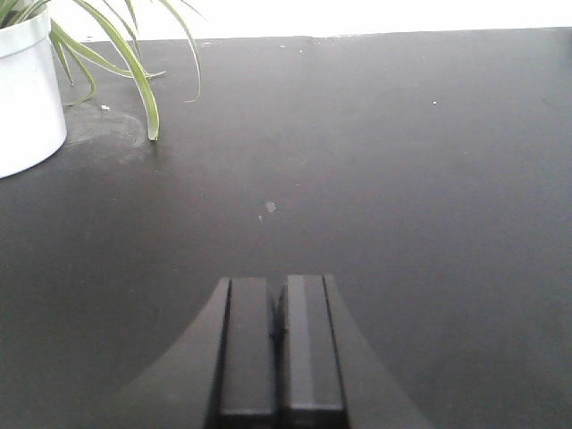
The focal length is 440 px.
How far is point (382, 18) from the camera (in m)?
0.785
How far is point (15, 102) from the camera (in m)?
0.388
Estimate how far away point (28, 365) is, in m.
0.252
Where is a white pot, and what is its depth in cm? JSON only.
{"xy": [32, 125], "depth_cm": 41.1}
